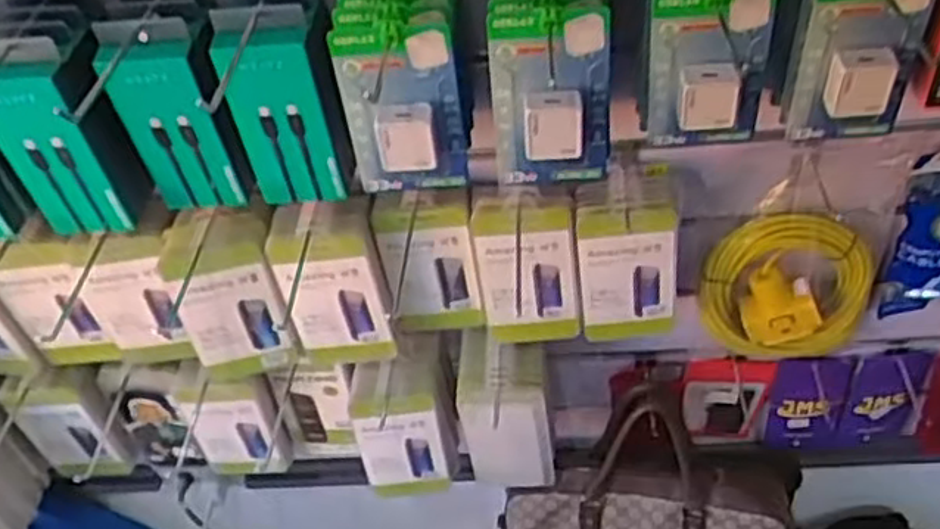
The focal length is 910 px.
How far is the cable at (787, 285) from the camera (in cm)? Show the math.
Opposite edges: (699, 285), (873, 285)
Actual size ~ 17.7 cm
Size in pixels = 873 - 699 = 174 px
Distance from the camera = focal length * actual size / size in pixels = 910 * 17.7 / 174 = 92.6 cm
